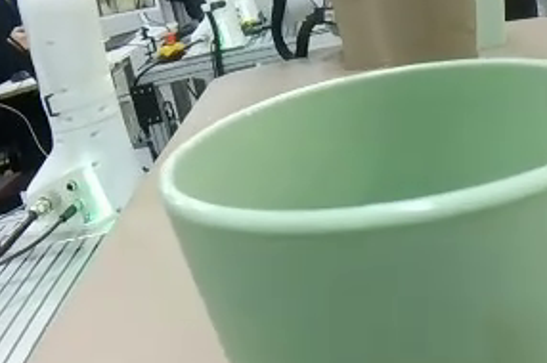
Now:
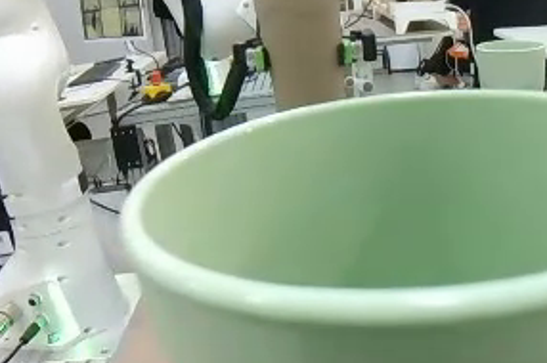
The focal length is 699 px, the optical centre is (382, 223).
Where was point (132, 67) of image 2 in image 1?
[147, 35]
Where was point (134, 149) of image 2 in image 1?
[154, 108]
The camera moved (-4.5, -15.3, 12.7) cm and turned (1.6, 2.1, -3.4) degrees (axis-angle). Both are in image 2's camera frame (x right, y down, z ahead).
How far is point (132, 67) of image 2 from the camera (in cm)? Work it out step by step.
In image 1: (147, 35)
Lens distortion: too large to triangulate
Depth ≈ 259.7 cm
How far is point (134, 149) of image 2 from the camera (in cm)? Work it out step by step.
In image 1: (154, 108)
Lens distortion: too large to triangulate
Depth ≈ 232.1 cm
